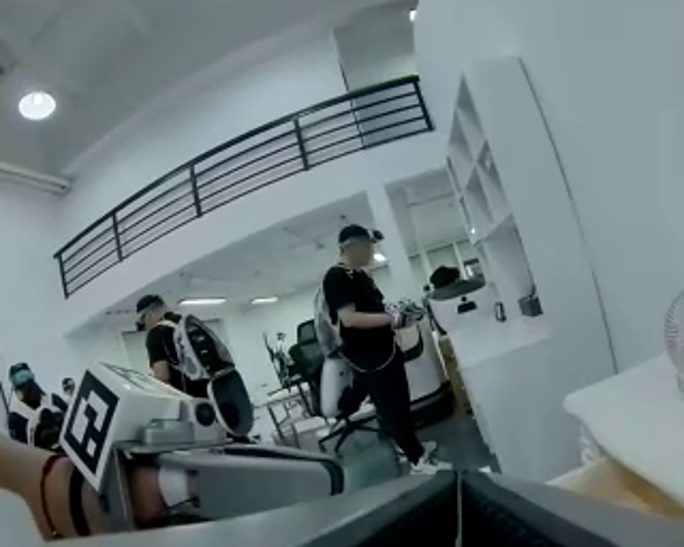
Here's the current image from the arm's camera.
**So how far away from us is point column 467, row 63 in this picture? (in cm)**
That's 113.6 centimeters.

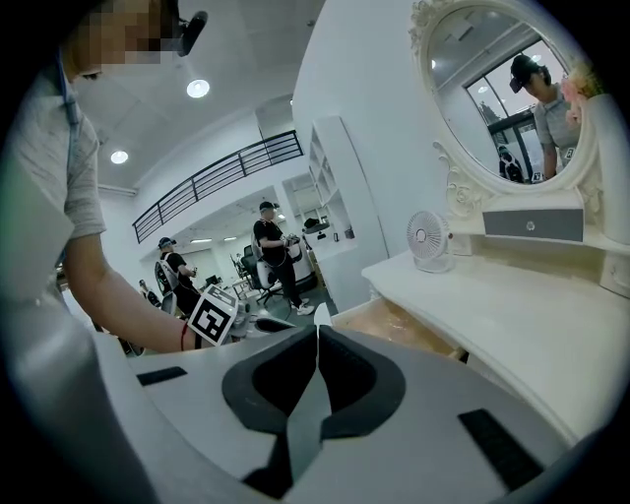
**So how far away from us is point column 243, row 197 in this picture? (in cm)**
That's 320.2 centimeters.

